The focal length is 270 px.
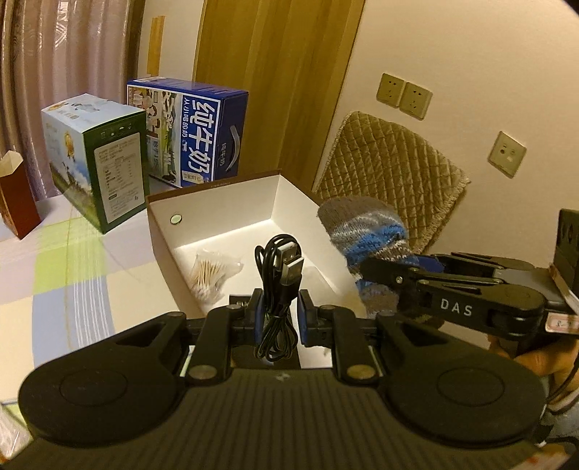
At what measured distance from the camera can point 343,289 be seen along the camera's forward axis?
42.3 centimetres

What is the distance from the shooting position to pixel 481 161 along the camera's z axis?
52.9cm

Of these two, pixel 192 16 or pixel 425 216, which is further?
pixel 425 216

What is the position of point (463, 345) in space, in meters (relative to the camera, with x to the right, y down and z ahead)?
(0.054, 0.034, 0.062)

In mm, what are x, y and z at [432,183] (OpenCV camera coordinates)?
(375, -119, 599)

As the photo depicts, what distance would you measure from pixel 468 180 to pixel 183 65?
74.5cm

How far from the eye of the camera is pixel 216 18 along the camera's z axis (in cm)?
43.3

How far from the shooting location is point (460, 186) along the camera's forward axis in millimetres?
541

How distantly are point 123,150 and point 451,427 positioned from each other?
486 mm

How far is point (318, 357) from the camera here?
0.334 m

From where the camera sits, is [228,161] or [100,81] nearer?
[228,161]

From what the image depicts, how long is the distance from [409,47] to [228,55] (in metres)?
0.492

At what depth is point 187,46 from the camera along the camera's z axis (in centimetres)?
50.0

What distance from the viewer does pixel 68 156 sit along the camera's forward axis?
0.350 meters

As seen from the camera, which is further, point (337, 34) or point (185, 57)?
point (337, 34)

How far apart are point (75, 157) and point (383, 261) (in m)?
0.466

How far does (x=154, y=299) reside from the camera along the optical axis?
351 mm
